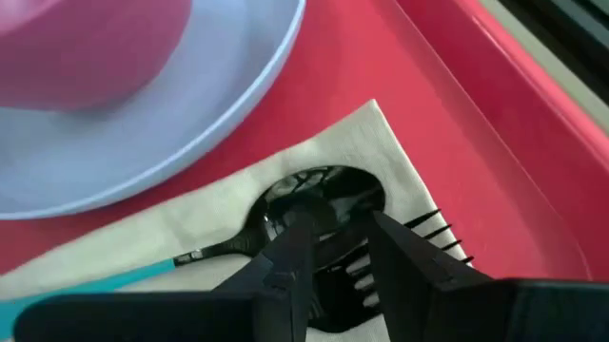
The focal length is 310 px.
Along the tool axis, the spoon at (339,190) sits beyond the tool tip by 0.9 inches.
